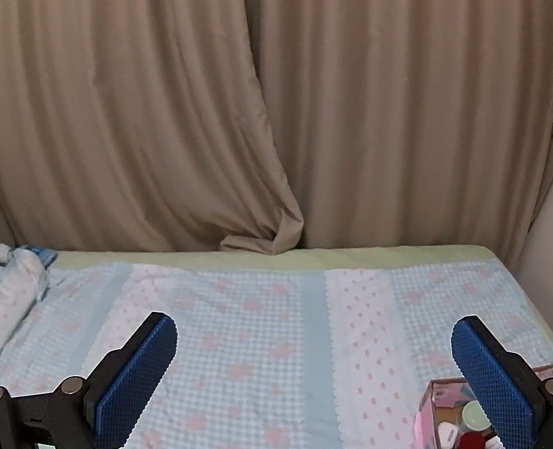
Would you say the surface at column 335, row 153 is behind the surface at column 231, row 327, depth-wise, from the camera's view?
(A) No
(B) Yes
(B) Yes
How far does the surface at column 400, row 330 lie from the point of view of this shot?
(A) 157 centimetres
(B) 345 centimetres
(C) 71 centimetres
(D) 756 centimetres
(C) 71 centimetres
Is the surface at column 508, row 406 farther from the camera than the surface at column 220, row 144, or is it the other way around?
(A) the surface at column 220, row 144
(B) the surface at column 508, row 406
(A) the surface at column 220, row 144
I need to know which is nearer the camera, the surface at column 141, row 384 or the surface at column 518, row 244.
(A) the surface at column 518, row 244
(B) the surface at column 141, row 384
(B) the surface at column 141, row 384
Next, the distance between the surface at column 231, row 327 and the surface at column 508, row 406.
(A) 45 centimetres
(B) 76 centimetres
(B) 76 centimetres
